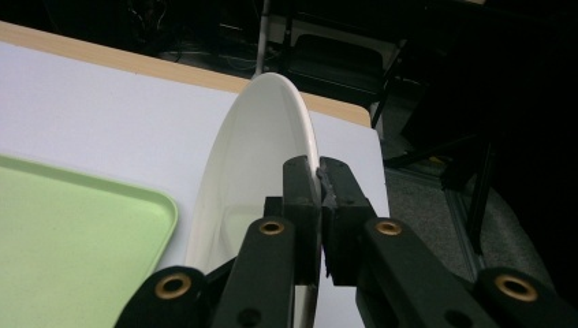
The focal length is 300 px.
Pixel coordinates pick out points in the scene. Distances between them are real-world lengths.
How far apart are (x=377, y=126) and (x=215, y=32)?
122.0 cm

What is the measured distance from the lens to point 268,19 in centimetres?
158.8

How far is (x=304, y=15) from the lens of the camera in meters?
1.460

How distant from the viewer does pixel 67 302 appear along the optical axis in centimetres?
21.9

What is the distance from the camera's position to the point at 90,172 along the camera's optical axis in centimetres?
31.5

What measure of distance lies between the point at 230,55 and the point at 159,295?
6.952 feet

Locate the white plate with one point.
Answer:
[265, 170]

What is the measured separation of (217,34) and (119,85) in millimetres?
1694

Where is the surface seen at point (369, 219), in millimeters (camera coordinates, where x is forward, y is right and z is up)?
(74, 20, -14)

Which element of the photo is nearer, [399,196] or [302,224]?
[302,224]

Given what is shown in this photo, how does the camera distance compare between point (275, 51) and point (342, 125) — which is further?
point (275, 51)

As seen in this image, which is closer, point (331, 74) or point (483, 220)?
point (331, 74)

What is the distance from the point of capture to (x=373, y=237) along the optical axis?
2.61 inches

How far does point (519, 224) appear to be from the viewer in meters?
1.343

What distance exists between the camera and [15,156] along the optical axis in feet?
0.963

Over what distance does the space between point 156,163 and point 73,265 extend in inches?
5.31

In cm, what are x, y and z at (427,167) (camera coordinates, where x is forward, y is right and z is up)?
(158.3, 73.5, -1.8)

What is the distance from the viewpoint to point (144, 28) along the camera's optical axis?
1.819 meters
